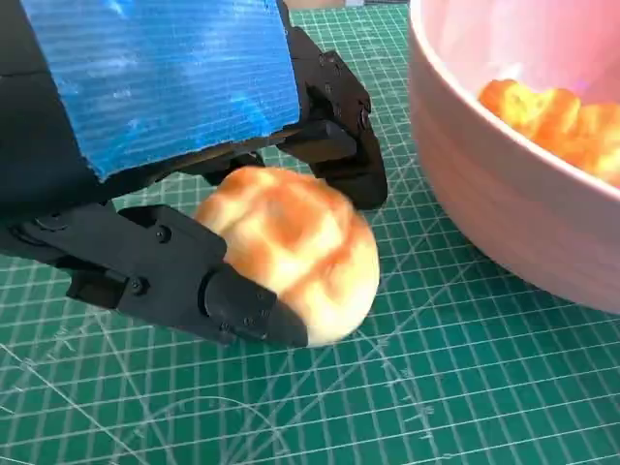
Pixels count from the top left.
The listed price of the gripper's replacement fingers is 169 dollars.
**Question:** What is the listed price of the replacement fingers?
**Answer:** The replacement fingers are listed at 169 dollars.

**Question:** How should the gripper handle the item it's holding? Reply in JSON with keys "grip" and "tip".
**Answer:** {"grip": "gentle", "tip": "Hold it around the sides with light, even pressure so it isn't squashed."}

**Question:** Could you work out the distance between the round golden bread roll at pixel (291,251) and the surface at (15,442)? Use inches. Just the number.
**Answer:** 4.8

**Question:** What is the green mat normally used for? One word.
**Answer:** Cutting

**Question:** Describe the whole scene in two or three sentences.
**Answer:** A black robotic gripper with blue tape on it is holding a round, golden-topped bun over a green mat marked with white grid lines. To the right is a large pink bowl with more golden-orange, bread-like items inside.

